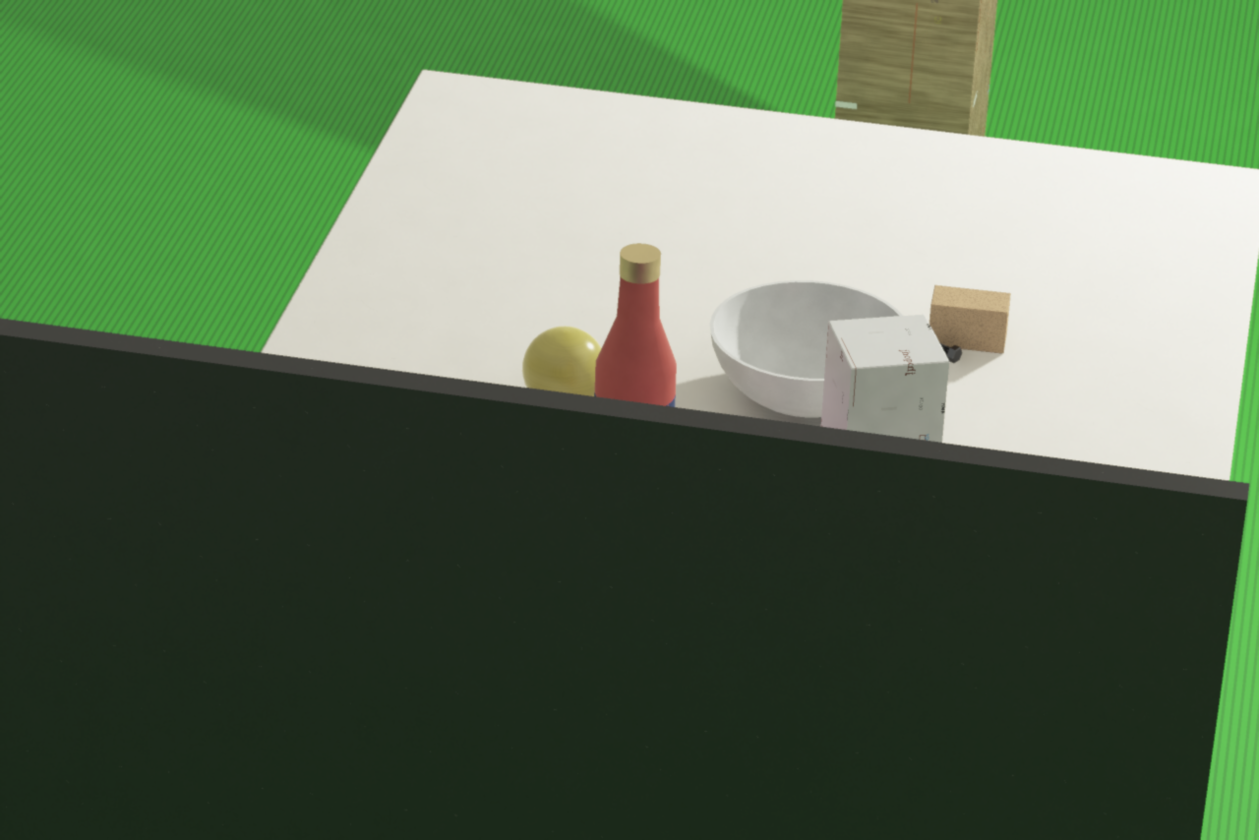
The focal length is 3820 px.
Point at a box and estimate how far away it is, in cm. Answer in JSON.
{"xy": [970, 318], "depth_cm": 310.2}
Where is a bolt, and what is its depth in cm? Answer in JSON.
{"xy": [952, 352], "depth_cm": 309.4}
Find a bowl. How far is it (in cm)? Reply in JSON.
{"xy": [786, 338], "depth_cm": 308.8}
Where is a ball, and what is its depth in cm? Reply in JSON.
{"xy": [562, 361], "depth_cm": 297.3}
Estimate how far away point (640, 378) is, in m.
2.78
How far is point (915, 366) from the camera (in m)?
2.68
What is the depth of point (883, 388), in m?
2.69
